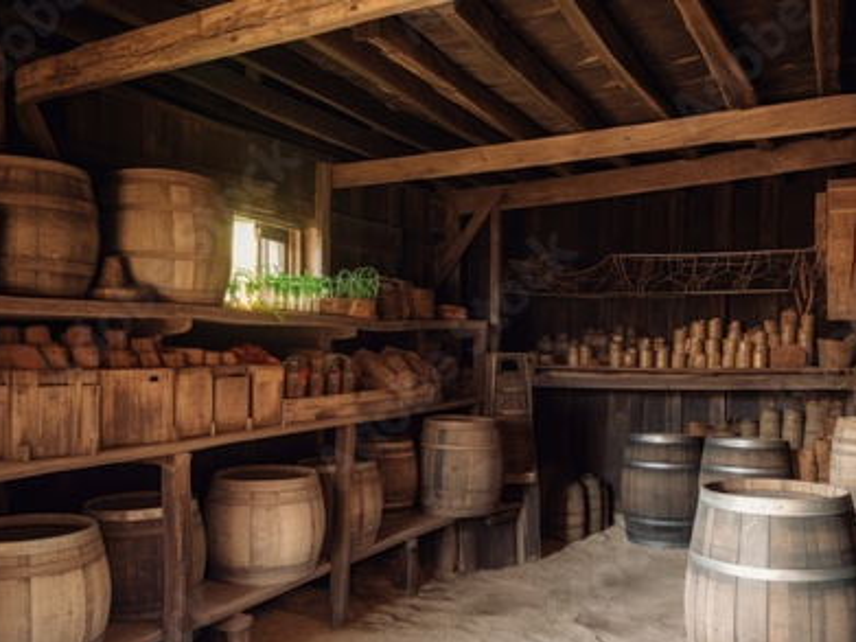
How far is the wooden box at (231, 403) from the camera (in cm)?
372.7
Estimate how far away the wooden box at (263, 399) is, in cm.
394.5
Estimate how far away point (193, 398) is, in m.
3.490
